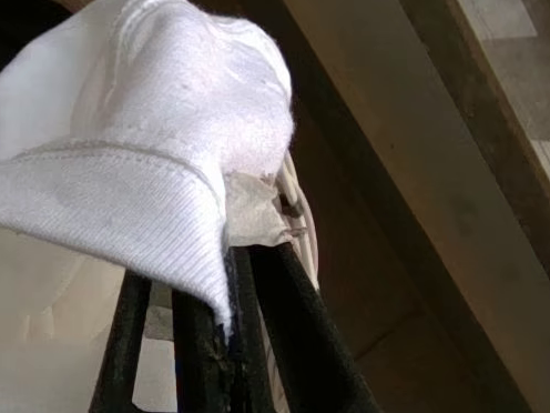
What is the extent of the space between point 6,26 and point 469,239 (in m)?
0.439

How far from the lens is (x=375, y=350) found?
747mm

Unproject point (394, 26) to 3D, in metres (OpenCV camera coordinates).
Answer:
(0.074, -0.116, 0.489)

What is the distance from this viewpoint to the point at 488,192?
549 mm

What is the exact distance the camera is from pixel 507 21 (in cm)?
42.4

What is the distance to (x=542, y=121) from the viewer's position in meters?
0.449

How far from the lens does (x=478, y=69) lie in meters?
0.431

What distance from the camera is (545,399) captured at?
2.351 feet

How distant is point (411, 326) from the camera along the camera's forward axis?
2.477 feet

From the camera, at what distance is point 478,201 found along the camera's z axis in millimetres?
569

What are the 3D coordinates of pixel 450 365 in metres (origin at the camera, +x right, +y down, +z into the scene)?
(0.177, 0.165, 0.786)

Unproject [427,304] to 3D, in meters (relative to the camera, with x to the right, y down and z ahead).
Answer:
(0.148, 0.099, 0.757)

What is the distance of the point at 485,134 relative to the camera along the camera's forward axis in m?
0.475
